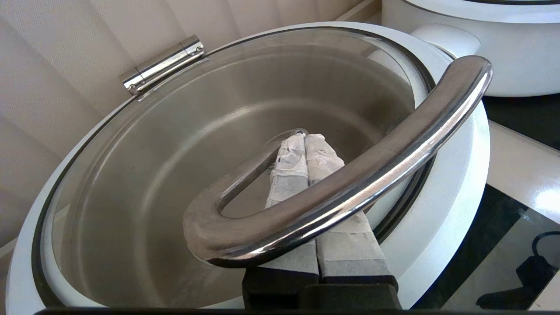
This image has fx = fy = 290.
Are the camera and the spot at (510, 225) separated by more than 700mm? (Y/N) N
What is the depth value of the lid near (187, 144)? No need to be exact. 350mm
Can you tell how far the spot at (166, 15) is from the camera? No need to be exact. 363mm
